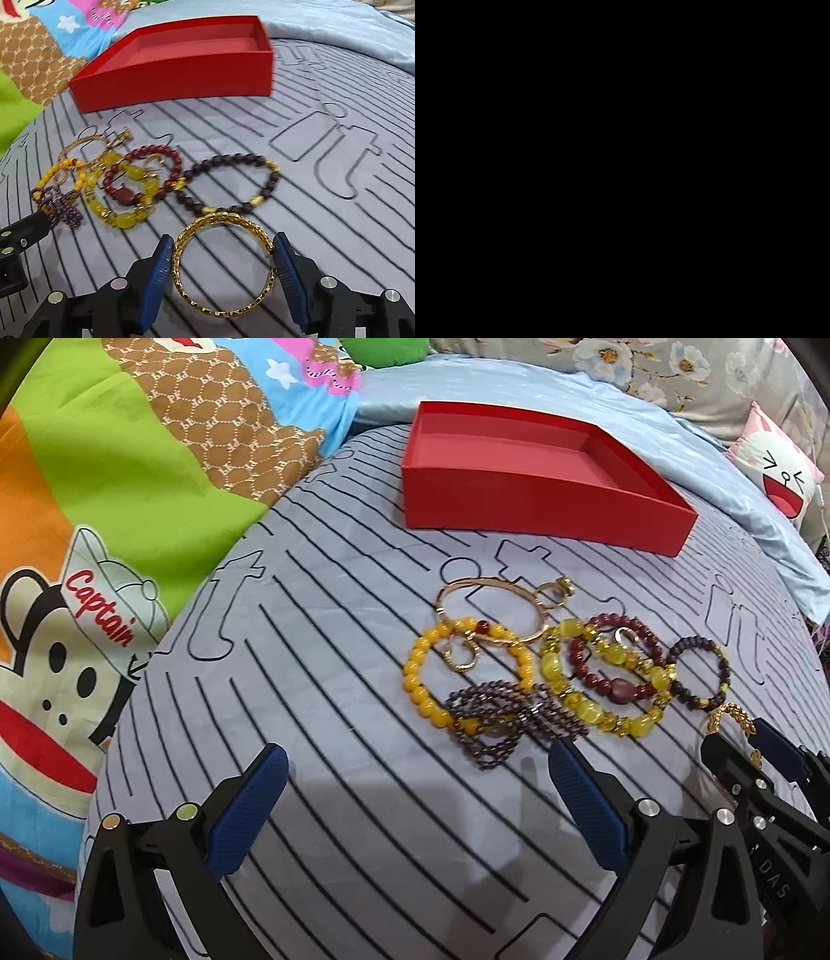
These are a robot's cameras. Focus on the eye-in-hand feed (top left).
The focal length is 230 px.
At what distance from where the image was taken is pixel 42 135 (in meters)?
0.249

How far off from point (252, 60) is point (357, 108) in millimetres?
124

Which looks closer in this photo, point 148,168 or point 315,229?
point 315,229

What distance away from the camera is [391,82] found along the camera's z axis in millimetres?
245

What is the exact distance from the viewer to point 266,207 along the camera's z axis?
14.1 centimetres

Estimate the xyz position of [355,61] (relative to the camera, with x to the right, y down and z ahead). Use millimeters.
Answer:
(245, -188, 293)

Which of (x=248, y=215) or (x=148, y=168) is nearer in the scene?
(x=248, y=215)

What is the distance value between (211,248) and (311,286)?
0.069m

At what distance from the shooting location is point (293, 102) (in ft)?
0.704

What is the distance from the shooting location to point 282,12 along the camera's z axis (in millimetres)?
427

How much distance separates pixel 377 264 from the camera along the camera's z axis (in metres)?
0.101

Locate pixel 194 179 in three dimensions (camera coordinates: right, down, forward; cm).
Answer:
(-0.9, 0.8, 16.5)

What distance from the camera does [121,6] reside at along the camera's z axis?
1.894ft

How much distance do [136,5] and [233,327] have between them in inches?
41.34

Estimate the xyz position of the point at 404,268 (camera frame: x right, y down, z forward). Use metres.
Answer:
(0.124, 0.061, 0.093)

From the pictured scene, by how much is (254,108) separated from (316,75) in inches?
4.82

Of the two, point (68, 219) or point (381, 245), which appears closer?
point (381, 245)

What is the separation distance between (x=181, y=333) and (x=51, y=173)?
19.2 centimetres

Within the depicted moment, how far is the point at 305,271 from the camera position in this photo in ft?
0.255

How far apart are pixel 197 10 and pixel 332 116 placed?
47.4cm

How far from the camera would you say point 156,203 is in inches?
6.11

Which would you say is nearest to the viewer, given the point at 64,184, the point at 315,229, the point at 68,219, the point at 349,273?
the point at 349,273

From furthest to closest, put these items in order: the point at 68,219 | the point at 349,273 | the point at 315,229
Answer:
the point at 68,219, the point at 315,229, the point at 349,273
